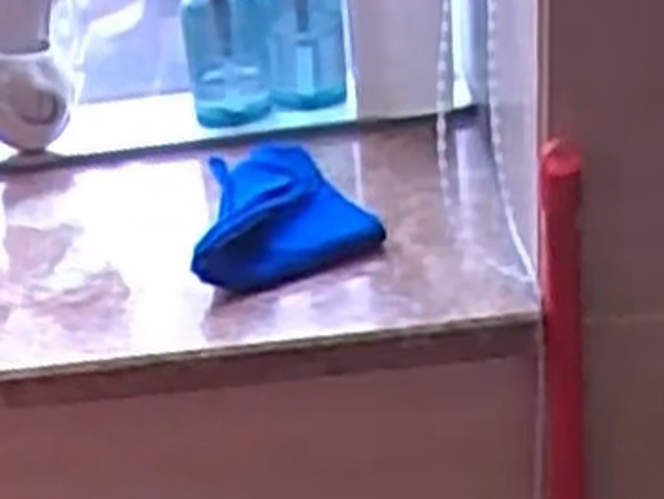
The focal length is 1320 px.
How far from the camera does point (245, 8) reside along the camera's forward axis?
907 millimetres

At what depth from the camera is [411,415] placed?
81.3 centimetres

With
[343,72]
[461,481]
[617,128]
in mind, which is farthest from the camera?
[343,72]

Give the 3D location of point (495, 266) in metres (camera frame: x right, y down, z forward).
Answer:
(0.097, 0.010, 0.795)

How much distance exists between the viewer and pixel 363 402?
2.636ft

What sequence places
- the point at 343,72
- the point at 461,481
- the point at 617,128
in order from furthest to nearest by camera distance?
the point at 343,72 → the point at 461,481 → the point at 617,128

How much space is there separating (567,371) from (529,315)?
0.08 meters

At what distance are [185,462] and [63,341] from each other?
0.372 feet

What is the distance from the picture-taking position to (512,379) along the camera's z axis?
0.79 m

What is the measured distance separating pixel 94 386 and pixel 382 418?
0.580ft

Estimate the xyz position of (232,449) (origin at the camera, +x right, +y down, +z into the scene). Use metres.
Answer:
(-0.063, 0.125, 0.826)

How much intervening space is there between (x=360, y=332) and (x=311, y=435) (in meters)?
0.09

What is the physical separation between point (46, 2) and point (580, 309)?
40.7 cm

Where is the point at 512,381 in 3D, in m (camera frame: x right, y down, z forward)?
(0.106, 0.078, 0.791)

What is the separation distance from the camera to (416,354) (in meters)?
0.78

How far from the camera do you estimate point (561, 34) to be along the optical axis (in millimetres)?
719

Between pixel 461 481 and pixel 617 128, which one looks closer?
pixel 617 128

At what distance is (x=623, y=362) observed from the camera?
2.818 feet

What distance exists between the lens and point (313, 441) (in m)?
0.83

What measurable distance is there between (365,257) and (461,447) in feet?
0.44

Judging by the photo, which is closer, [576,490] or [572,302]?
[572,302]

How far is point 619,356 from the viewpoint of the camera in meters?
0.86
